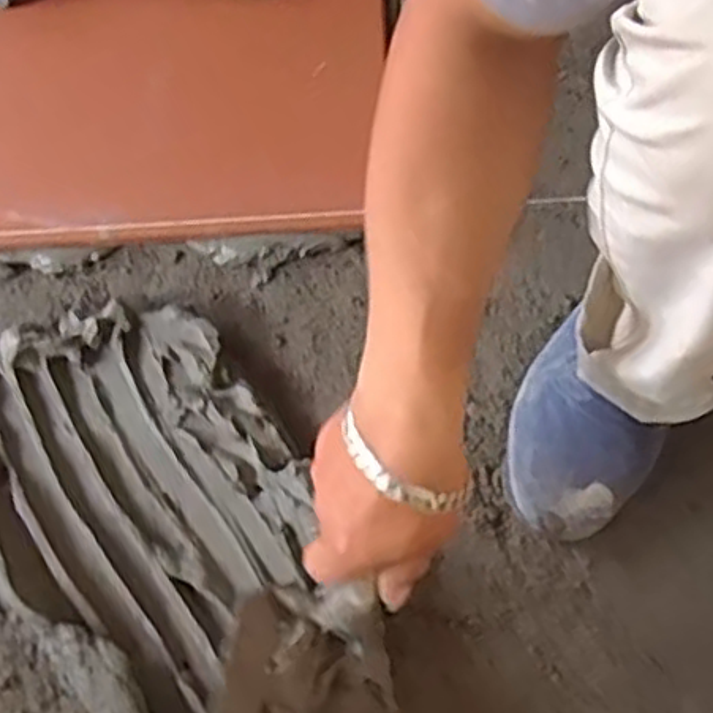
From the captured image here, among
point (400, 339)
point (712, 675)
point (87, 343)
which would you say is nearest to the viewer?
point (400, 339)

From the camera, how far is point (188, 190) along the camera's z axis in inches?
28.72

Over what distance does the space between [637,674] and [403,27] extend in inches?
17.29

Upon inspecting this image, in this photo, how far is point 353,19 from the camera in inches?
29.09

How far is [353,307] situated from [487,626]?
0.242 metres

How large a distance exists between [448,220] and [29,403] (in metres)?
0.383

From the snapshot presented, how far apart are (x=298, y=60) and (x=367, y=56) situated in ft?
0.197

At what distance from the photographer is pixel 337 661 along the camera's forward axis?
0.587 meters

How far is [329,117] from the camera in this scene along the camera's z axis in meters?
0.740

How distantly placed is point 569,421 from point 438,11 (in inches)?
12.48

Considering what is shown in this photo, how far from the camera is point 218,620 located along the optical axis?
621mm

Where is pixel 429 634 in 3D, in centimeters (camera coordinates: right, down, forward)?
(4.9, 18.2, 62.2)

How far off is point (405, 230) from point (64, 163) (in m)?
0.400

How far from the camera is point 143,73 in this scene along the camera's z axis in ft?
2.423

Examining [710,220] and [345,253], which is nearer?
[710,220]

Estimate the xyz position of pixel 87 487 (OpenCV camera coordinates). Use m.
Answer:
(-0.188, 0.090, 0.653)

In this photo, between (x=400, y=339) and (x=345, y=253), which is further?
(x=345, y=253)

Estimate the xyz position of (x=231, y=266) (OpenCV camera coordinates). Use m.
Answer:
(-0.096, -0.071, 0.696)

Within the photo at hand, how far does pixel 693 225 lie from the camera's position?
298mm

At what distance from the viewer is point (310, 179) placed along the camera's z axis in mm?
744

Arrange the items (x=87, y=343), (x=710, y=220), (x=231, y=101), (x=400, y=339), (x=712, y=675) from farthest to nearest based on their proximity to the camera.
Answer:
(x=231, y=101) → (x=87, y=343) → (x=712, y=675) → (x=400, y=339) → (x=710, y=220)

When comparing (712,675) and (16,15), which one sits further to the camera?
(16,15)

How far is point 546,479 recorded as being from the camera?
610mm
